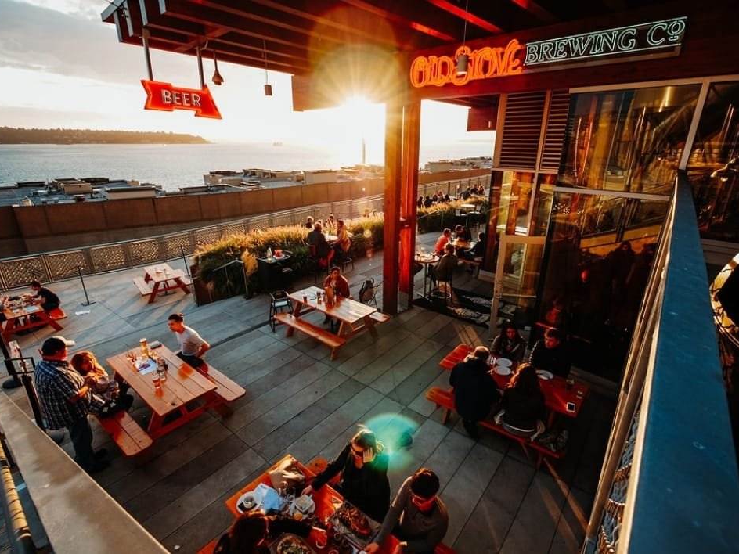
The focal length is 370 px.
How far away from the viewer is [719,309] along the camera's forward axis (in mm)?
2141

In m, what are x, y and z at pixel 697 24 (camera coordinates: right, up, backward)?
(4.10, 3.16, -4.73)

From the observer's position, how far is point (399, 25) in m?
6.52

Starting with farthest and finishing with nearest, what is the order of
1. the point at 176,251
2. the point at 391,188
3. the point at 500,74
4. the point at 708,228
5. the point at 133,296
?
the point at 176,251, the point at 133,296, the point at 391,188, the point at 500,74, the point at 708,228

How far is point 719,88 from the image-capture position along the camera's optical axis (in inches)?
190

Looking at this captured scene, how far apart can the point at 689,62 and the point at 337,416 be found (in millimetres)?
6852

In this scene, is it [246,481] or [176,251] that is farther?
[176,251]

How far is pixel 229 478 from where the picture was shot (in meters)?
4.75

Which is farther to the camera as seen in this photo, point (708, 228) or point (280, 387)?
point (280, 387)

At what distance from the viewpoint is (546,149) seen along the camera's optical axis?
27.2 feet

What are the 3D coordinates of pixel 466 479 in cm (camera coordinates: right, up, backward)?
(124, -259, -478)

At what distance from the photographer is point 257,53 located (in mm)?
7497

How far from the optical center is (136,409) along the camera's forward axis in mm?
5975

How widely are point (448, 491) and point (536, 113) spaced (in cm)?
780

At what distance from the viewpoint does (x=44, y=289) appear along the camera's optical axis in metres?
9.41

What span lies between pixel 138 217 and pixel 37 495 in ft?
109

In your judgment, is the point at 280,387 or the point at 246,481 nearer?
the point at 246,481

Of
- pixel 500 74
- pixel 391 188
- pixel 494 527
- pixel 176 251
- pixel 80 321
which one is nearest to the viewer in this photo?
pixel 494 527

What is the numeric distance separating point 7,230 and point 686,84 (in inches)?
1418

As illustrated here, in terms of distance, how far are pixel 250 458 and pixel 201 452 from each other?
0.72 m

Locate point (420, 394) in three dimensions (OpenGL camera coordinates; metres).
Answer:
(0.87, -2.01, -6.32)

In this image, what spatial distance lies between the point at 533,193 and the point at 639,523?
30.1ft

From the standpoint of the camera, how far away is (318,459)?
415 centimetres
